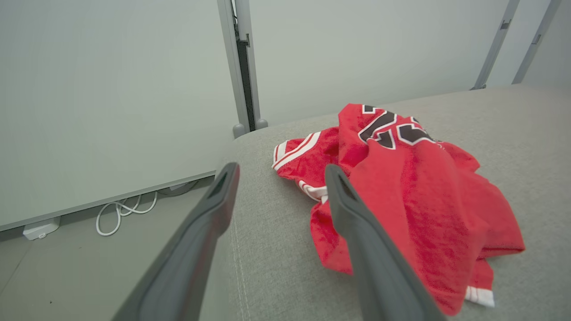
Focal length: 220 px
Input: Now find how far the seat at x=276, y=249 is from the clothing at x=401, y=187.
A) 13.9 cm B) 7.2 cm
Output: A)
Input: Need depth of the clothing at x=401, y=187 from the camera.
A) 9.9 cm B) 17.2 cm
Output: B)
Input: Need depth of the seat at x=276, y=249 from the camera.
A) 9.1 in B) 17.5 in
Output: A)
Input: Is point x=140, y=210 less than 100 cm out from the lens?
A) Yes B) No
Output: A)
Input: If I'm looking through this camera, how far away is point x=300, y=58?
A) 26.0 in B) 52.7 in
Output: A)
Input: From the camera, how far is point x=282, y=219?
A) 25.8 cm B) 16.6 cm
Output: A)
